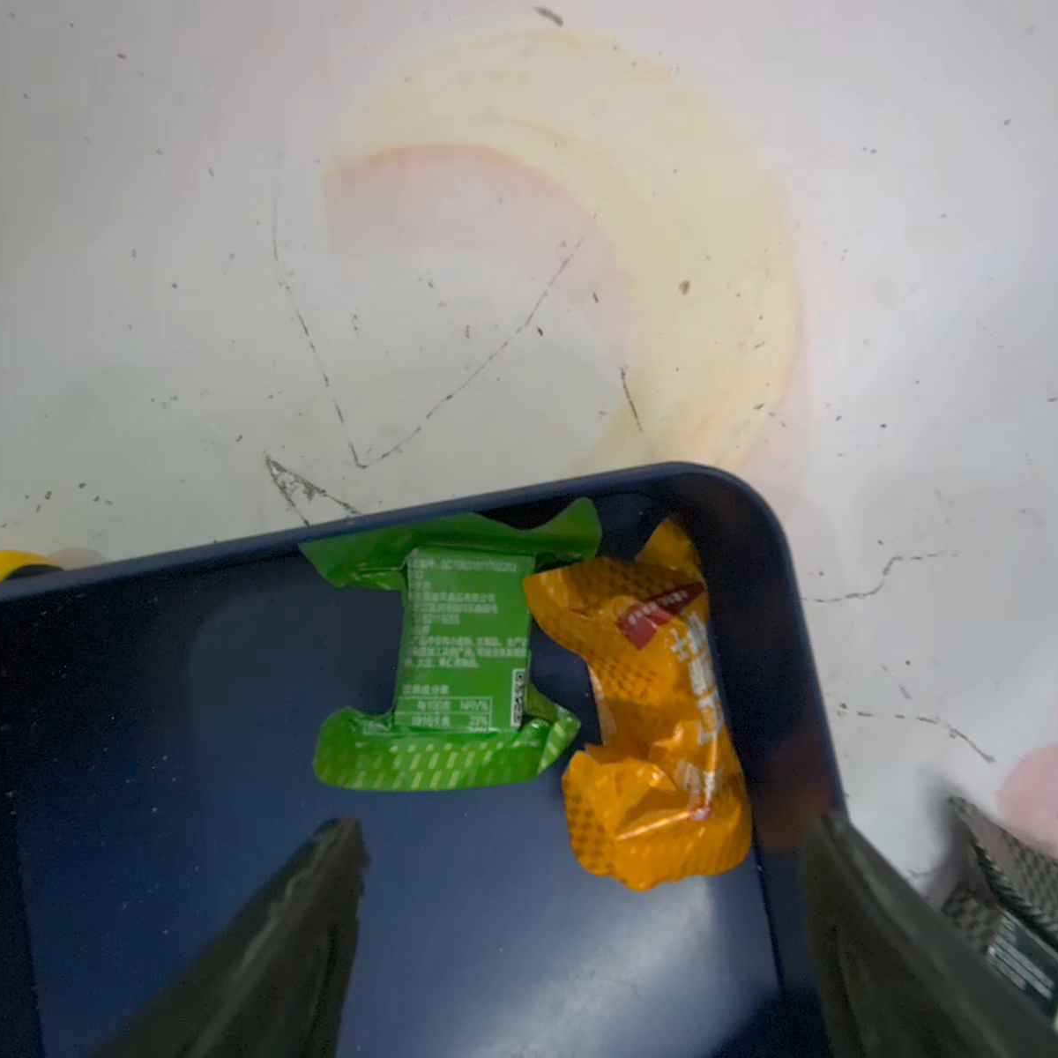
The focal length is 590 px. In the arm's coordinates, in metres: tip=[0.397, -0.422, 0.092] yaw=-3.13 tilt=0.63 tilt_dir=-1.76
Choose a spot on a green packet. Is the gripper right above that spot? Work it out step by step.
Green packet: at (458, 659)
Going straight down, the gripper lands at: (551, 760)
Gap right in the picture: about -0.024 m
Gap up in the picture: about 0.024 m
Picture right, in the arm's axes = (cos(yaw), sin(yaw)) = (cos(-3.13), sin(-3.13)) = (-1.000, -0.012)
Picture up, in the arm's axes = (-sin(yaw), cos(yaw)) = (0.012, -1.000)
Move = gap right * picture right + gap up * picture up = -0.024 * (-1.000, -0.012) + 0.024 * (0.012, -1.000) = (0.024, -0.024) m
Goal = tip + move = (0.397, -0.422) + (0.024, -0.024) = (0.421, -0.446) m
Length of the move = sqrt(0.024^2 + (-0.024)^2) = 0.034 m
Lined up (within 0.02 m)? 0.034 >= 0.02, so no
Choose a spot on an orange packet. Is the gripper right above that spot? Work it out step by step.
Orange packet: at (655, 725)
Going straight down, the gripper lands at: (551, 760)
Gap right in the picture: about 0.026 m
Gap up in the picture: about 0.008 m
Picture right, in the arm's axes = (cos(yaw), sin(yaw)) = (cos(-3.13), sin(-3.13)) = (-1.000, -0.012)
Picture up, in the arm's axes = (-sin(yaw), cos(yaw)) = (0.012, -1.000)
Move = gap right * picture right + gap up * picture up = 0.026 * (-1.000, -0.012) + 0.008 * (0.012, -1.000) = (-0.026, -0.008) m
Goal = tip + move = (0.397, -0.422) + (-0.026, -0.008) = (0.371, -0.430) m
Length of the move = sqrt((-0.026)^2 + (-0.008)^2) = 0.027 m
Lined up (within 0.02 m)? 0.027 >= 0.02, so no
